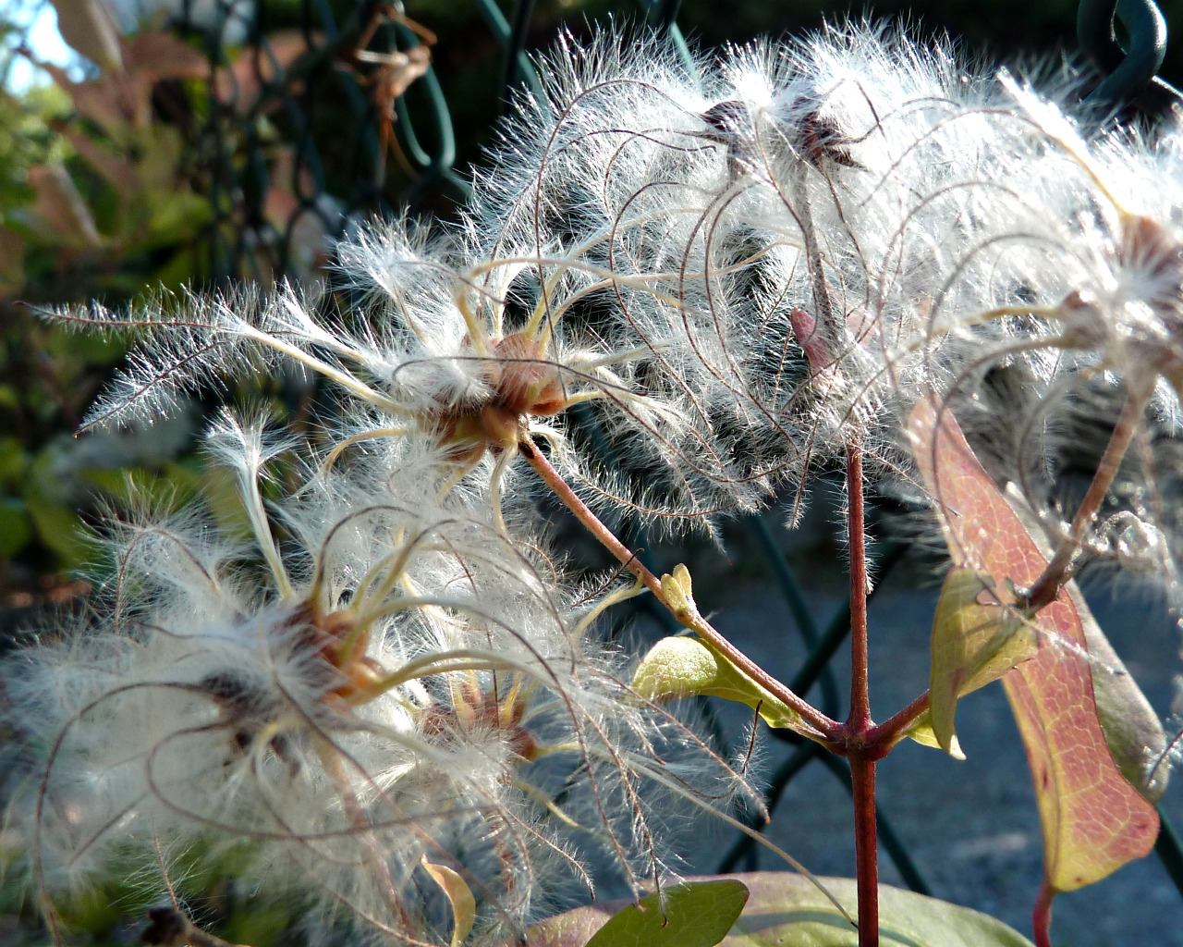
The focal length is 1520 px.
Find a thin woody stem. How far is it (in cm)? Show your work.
Pixel: (689, 620)
Edges: (518, 451), (831, 743)
Size in pixels = √((831 - 518)² + (743 - 451)²) = 428 px
True size ≈ 3.4 cm
Depth = focal length × true size / size in pixels = 1520 × 3.4 / 428 = 12.1 cm
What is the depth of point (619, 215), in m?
0.125
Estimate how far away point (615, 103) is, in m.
0.131
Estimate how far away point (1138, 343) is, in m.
0.095
